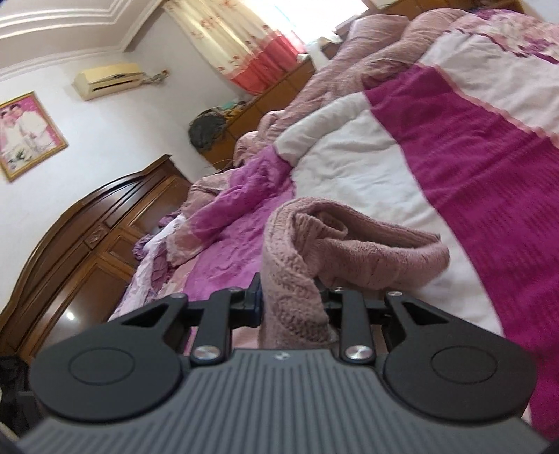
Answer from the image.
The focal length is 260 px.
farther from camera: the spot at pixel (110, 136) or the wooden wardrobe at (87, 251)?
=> The spot at pixel (110, 136).
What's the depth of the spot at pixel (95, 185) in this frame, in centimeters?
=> Looks like 146.1 centimeters.
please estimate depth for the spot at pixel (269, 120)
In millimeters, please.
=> Looks like 1167 millimeters.
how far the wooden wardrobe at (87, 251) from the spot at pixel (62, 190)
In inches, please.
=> My estimate is 18.5 inches.
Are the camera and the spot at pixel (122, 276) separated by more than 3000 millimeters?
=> no
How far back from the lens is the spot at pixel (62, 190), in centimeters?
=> Its depth is about 122.4 centimeters.
